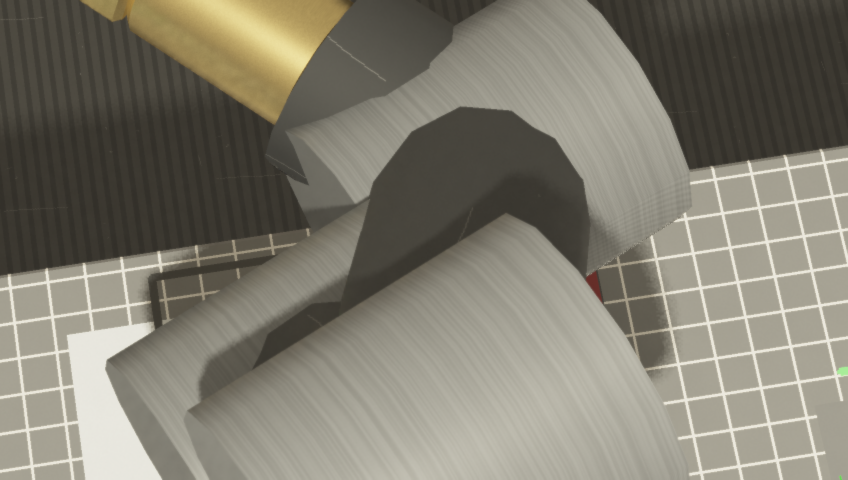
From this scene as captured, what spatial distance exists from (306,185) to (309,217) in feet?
0.10

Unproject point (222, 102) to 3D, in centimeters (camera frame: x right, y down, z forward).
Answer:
(-15.7, -10.7, 228.8)

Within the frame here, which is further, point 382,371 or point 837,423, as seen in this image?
point 837,423

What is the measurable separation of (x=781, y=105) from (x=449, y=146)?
1310 mm

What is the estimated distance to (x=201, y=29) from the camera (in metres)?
1.07

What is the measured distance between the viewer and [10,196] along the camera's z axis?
7.408ft

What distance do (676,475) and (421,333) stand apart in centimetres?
8.6

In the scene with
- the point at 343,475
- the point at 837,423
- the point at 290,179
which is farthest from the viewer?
the point at 837,423

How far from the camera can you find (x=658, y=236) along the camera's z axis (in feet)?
4.03

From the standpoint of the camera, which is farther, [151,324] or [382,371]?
[151,324]

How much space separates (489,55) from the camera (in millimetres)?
1051

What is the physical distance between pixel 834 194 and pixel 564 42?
230 millimetres

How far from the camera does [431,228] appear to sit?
37.15 inches

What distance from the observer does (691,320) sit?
1.22m

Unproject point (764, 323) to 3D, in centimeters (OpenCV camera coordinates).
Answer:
(14.0, 3.4, 121.5)

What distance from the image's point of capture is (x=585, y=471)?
844 mm

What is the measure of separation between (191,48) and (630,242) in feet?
0.58

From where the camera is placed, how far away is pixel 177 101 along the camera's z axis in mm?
2288

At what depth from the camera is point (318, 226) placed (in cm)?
110.6

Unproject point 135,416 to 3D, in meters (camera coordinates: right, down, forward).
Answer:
(-0.099, 0.060, 1.009)

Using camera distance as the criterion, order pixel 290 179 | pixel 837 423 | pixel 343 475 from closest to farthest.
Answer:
pixel 343 475 → pixel 290 179 → pixel 837 423

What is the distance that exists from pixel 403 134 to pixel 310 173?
47 millimetres

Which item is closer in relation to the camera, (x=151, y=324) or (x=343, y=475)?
(x=343, y=475)
